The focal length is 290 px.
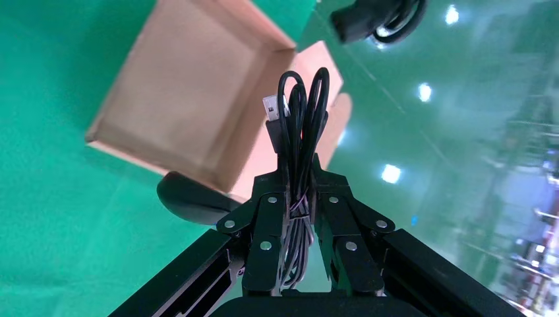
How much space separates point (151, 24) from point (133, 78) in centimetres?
6.5

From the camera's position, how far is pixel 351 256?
3.35 inches

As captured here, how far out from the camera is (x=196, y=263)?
0.083 metres

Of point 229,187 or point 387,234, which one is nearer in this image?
point 387,234

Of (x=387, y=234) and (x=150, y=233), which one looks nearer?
(x=387, y=234)

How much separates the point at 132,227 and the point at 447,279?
383 millimetres

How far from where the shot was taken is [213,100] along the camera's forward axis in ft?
1.304

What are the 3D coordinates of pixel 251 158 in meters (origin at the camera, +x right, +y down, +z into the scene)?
(-0.042, -0.005, 0.408)

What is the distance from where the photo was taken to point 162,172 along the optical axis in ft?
1.181

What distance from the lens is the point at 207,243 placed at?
0.092m

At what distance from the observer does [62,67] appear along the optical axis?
0.296 m

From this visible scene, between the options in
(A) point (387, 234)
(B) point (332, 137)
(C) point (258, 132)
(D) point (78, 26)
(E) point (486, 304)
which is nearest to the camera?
(E) point (486, 304)

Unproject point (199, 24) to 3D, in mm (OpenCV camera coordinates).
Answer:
(-105, -175, 365)

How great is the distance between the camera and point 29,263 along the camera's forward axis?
315mm

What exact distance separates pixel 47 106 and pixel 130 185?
4.75 inches

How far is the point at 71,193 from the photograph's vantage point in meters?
0.324

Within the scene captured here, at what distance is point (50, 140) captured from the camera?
0.994 ft

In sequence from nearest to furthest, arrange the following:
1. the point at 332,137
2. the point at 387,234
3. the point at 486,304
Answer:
the point at 486,304
the point at 387,234
the point at 332,137

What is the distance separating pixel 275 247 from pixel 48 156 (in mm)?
331

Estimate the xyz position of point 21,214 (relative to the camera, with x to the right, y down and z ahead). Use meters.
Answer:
(-0.276, 0.056, 0.302)

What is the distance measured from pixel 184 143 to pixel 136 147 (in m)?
0.060

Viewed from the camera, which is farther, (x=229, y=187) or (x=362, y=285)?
(x=229, y=187)

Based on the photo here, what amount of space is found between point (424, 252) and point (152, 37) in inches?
14.21
